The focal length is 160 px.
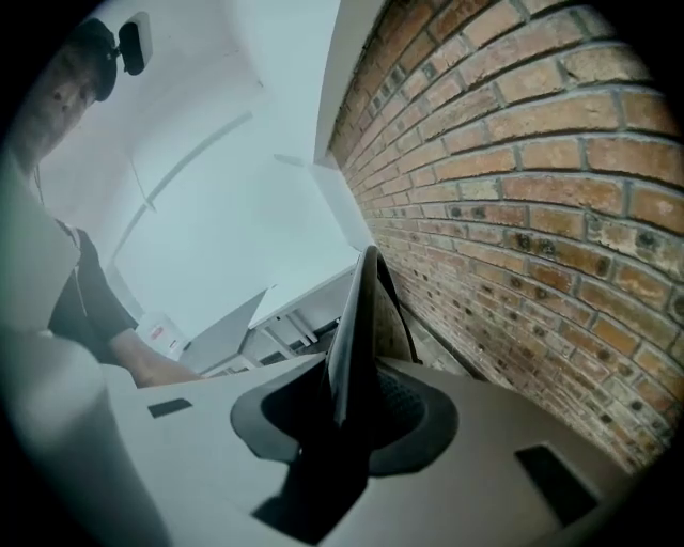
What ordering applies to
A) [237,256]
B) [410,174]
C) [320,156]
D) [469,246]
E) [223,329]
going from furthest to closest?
[237,256], [223,329], [320,156], [410,174], [469,246]

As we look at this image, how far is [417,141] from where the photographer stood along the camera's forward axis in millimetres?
342

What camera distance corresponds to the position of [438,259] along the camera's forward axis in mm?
567

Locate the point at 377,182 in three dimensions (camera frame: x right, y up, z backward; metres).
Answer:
(0.146, 0.440, -0.676)

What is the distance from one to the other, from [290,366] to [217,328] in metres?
1.489

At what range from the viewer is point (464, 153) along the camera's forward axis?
249mm

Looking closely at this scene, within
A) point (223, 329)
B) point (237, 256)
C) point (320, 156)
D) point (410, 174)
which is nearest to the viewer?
point (410, 174)

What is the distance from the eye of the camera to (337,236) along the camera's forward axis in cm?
120.3

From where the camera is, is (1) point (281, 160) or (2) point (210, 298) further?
(2) point (210, 298)

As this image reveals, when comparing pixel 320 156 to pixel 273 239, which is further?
pixel 273 239

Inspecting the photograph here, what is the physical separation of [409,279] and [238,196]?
134.9 centimetres

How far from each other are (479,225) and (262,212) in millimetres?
1258

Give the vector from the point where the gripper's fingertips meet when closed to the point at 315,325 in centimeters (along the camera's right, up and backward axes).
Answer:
(-29.0, -42.1, -140.8)

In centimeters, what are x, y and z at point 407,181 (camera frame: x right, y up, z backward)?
(21.1, 33.0, -48.6)

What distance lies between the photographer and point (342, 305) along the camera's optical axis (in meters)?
1.506

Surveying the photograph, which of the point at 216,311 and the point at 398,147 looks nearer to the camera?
the point at 398,147

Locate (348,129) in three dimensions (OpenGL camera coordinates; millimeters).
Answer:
(12, 682, -592)

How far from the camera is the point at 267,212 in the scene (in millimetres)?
1071

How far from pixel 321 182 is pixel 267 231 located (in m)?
0.533

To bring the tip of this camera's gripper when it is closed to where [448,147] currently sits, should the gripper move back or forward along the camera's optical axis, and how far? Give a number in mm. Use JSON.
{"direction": "forward", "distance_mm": 169}

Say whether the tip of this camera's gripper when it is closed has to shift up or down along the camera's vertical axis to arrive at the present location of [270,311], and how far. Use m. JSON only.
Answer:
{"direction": "down", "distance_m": 0.142}

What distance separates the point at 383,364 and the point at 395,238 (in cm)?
83.2

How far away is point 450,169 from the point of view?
0.310 meters

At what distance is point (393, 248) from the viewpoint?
94.2 cm

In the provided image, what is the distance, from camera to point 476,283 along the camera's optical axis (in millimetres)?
428

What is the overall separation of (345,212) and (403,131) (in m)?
0.793

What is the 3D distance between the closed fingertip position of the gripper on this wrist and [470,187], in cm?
43.3
